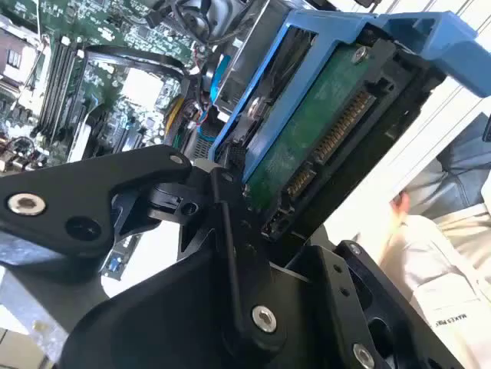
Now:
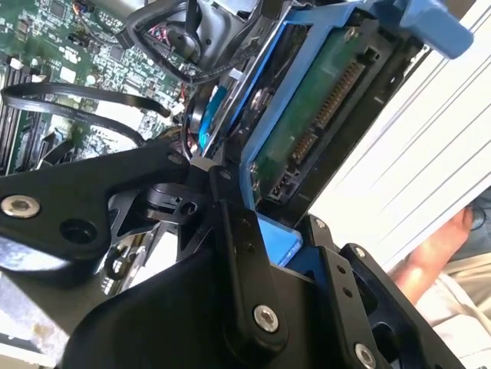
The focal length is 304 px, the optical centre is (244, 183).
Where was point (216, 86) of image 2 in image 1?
[222, 54]
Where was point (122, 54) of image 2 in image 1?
[147, 33]
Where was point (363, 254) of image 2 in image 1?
on the gripper
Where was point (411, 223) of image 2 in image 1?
[385, 178]
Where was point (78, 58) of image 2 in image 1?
[112, 37]
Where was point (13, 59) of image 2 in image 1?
[64, 37]
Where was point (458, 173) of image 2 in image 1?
[421, 132]
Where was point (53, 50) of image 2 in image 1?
[93, 30]
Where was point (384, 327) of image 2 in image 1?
on the gripper
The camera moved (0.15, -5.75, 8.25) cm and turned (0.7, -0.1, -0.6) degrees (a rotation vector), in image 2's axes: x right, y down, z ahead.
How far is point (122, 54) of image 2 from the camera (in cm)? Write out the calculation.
Same point in image 1: (147, 33)
Lens distortion: small
With the camera's turn undone = (147, 33) rotated by (-0.7, 0.1, 0.6) degrees = (150, 37)
Parallax in x = 150 − 122 = 28 px
Pixels from centre = 150 − 244 = -94 px
Depth = (focal length × move right − pixels from centre × move ahead) ÷ parallax = (304 × 0.15 − (-94) × 8.25) ÷ 28 = (45.6 − (-775.5)) ÷ 28 = 821.1 ÷ 28 = 29.3 cm
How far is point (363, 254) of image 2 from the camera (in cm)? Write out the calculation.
Same point in image 1: it moves with the camera, so can't triangulate
Depth ≈ 11.3 cm
